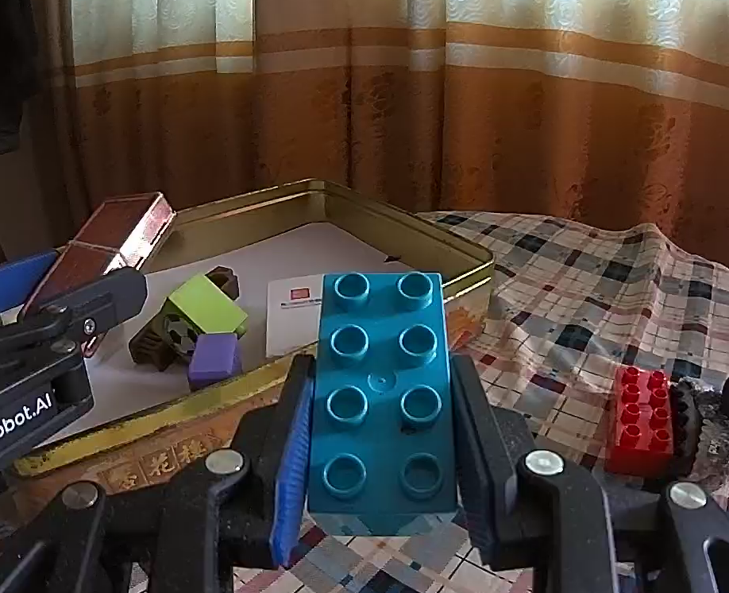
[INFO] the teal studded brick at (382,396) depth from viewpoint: 0.106 m
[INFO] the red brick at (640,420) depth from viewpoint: 0.209 m
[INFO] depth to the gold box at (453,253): 0.317 m
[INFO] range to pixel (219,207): 0.362 m
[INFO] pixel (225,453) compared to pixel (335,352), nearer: pixel (225,453)
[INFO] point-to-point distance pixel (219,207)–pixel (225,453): 0.308 m
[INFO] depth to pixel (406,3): 0.670 m
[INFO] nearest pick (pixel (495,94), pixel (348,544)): pixel (348,544)
